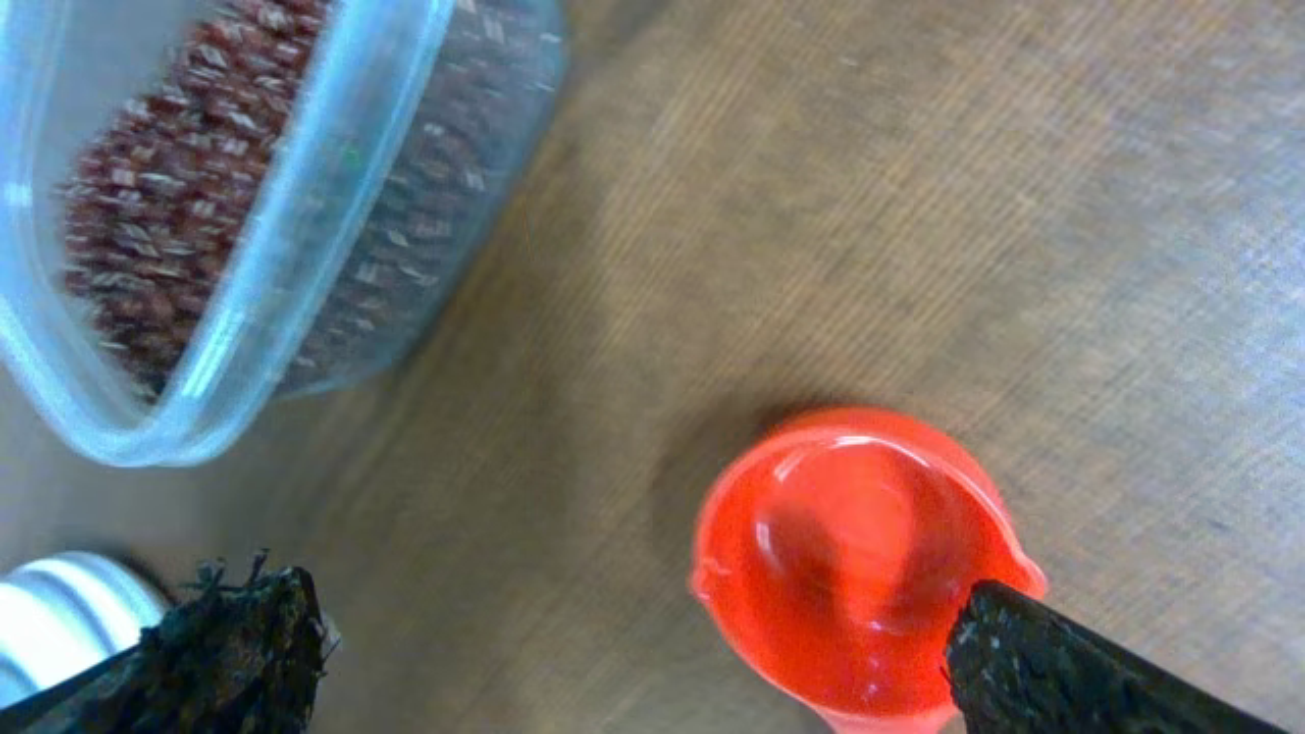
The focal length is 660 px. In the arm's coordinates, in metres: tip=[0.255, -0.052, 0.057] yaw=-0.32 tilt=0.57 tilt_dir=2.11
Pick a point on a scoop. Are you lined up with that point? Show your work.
Scoop: at (853, 520)
Spot straight below the gripper: (761, 508)
Error right in the picture ≈ 0.019 m
Error up in the picture ≈ -0.002 m
Picture right, in the arm's axes = (cos(yaw), sin(yaw)) = (cos(-0.32), sin(-0.32)) = (0.949, -0.315)
Picture up, in the arm's axes = (-sin(yaw), cos(yaw)) = (0.315, 0.949)
Move = error right · picture right + error up · picture up = 0.019 · (0.949, -0.315) + (-0.002) · (0.315, 0.949) = (0.017, -0.008) m
Target = tip + move = (0.255, -0.052) + (0.017, -0.008) = (0.272, -0.060) m
Length of the move = √(0.017² + (-0.008)²) = 0.019 m
Lined up (within 0.02 m)? 0.019 < 0.02, so yes
